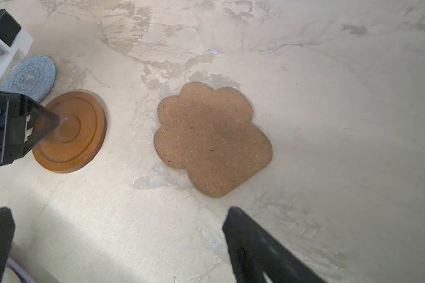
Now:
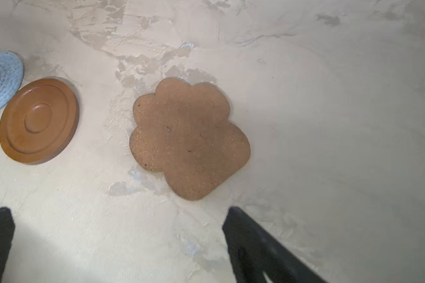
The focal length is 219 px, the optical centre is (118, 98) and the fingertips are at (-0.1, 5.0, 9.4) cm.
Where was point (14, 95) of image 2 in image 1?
[48, 94]
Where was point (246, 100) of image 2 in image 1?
[269, 105]
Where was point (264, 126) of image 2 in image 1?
[286, 129]
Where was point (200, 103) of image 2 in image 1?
[223, 106]
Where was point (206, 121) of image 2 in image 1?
[228, 123]
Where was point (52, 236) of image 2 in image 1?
[80, 223]
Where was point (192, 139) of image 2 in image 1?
[214, 139]
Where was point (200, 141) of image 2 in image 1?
[222, 142]
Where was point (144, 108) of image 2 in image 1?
[168, 109]
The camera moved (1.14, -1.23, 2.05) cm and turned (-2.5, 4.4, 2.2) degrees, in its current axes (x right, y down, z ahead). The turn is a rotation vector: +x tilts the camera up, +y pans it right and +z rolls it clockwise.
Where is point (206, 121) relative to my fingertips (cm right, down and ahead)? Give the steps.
In image 1: (228, 123)
Lens distortion: small
With the camera's turn undone = (228, 123) rotated by (2.5, -4.4, -2.2) degrees = (208, 109)
Disparity in y = 109 - 121 = -12 px
Pixels from centre = 109 - 98 = 11 px
Depth = (focal length * move down - pixels from centre * move ahead) / disparity = (219 * (-1.23) - 11 * 2.05) / (-12) = (-269.37 - 22.55) / (-12) = -291.92 / (-12) = 24.3 cm
Right of the camera ~ 9.7 cm
Down from the camera ~ 2.4 cm
Offset = (right, down, depth) - fingertips = (9.7, 2.4, 24.3) - (-0.1, 5.0, 9.4) = (9.8, -2.6, 14.9) cm
If I closed now, would that point be between the fingertips? no
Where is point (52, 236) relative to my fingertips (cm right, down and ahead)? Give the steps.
In image 1: (80, 223)
Lens distortion: small
With the camera's turn undone = (80, 223) rotated by (2.5, -4.4, -2.2) degrees = (68, 214)
Disparity in y = 214 - 236 = -22 px
Pixels from centre = 214 - 98 = 116 px
Depth = (focal length * move down - pixels from centre * move ahead) / disparity = (219 * (-1.23) - 116 * 2.05) / (-22) = (-269.37 - 237.8) / (-22) = -507.17 / (-22) = 23.1 cm
Right of the camera ~ -7.0 cm
Down from the camera ~ 13.8 cm
Offset = (right, down, depth) - fingertips = (-7.0, 13.8, 23.1) - (-0.1, 5.0, 9.4) = (-6.9, 8.8, 13.7) cm
If I closed now, would that point be between the fingertips? no
